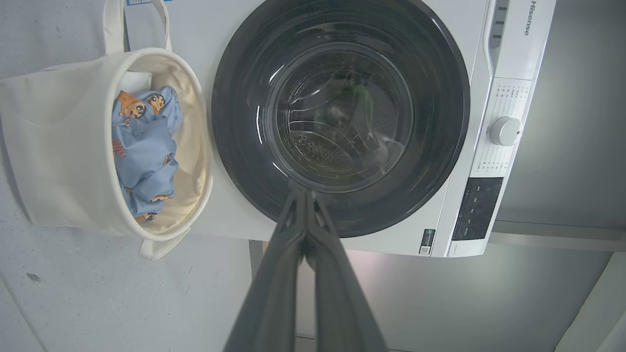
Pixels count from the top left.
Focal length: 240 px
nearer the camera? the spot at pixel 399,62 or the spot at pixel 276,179 That's the spot at pixel 399,62.
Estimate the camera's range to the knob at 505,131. The knob at 505,131 sits about 45.0 cm away.
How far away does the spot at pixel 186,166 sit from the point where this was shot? I'd estimate 53.3 cm.
